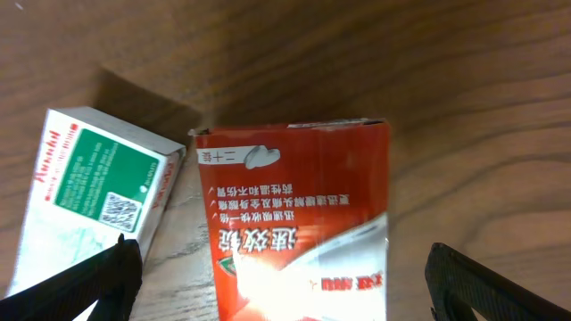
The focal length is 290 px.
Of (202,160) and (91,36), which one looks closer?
(202,160)

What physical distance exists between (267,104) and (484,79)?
9.5 centimetres

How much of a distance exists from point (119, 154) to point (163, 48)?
5.2 centimetres

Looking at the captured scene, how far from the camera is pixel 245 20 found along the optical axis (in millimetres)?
126

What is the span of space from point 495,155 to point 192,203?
14.3 centimetres

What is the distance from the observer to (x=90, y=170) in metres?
0.115

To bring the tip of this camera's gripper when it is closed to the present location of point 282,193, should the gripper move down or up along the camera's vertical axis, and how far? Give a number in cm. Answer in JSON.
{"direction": "up", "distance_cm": 2.3}

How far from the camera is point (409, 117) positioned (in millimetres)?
128

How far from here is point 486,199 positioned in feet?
0.434

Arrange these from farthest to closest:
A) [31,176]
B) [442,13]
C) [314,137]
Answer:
[31,176]
[442,13]
[314,137]

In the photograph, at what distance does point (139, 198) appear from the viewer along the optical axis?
11.7 centimetres

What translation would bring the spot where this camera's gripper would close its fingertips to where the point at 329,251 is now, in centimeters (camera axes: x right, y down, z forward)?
(1.7, -0.1, 1.0)

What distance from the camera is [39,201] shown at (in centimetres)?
11.7

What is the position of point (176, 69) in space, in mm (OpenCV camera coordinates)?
(-49, -41, 132)

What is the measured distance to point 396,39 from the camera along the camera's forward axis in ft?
0.402

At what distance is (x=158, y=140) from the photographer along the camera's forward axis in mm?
129

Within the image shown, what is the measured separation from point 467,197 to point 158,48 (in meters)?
0.157

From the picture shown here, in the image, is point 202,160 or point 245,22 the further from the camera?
point 245,22

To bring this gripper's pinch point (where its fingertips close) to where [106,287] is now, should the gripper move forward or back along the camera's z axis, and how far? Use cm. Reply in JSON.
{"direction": "back", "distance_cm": 1.7}

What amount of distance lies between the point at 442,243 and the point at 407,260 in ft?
0.065

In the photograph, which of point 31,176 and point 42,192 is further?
point 31,176

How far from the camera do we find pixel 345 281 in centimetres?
10.8

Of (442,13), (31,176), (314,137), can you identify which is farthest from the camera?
(31,176)

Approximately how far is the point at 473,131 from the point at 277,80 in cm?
9.0

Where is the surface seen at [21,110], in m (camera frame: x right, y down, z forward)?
(-0.129, -0.024, 0.141)

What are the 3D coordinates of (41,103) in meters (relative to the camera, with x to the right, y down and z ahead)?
(-0.118, -0.027, 0.140)

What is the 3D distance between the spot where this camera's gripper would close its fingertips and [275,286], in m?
0.019
